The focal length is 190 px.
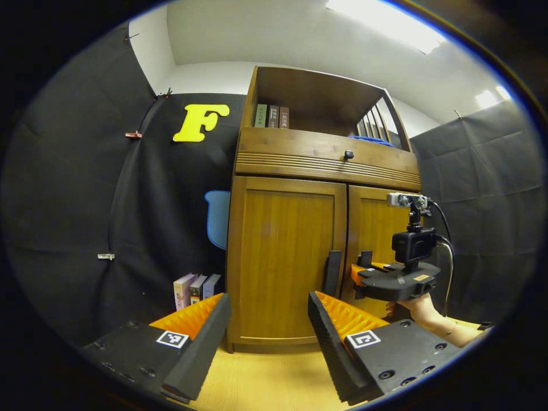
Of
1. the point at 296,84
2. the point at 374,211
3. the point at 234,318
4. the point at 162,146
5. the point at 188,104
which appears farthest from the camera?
the point at 188,104

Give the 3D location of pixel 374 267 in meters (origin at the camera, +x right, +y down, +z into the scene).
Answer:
(0.232, 0.160, 0.353)

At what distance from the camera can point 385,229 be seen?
17.21 inches

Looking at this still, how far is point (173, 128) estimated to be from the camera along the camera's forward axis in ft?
2.793

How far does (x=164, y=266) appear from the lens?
0.735 metres

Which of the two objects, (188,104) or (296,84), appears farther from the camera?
(188,104)

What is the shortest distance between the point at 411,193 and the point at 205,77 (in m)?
1.608

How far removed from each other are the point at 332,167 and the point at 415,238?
11.44 inches

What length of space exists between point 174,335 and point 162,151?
3.333ft

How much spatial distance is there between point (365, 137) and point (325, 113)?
428mm

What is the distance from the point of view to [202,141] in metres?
0.881

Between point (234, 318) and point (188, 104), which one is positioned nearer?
point (234, 318)

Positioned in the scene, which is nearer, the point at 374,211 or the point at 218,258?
the point at 374,211

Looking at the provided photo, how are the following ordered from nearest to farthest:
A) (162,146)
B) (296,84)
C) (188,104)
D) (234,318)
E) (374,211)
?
(234,318), (374,211), (296,84), (162,146), (188,104)

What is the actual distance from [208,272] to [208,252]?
4.52 inches

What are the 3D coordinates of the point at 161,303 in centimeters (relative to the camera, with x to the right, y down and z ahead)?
(-57.7, 57.8, 68.2)

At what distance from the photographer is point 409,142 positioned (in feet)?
1.650

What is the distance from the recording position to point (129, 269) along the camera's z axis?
2.138 ft

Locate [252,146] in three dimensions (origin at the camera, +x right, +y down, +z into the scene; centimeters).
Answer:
(-5.7, -17.4, 45.2)

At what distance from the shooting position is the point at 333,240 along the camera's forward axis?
0.421 m

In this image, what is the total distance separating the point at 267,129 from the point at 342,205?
0.309 meters

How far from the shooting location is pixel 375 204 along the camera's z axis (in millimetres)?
445

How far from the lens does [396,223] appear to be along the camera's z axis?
1.446 ft
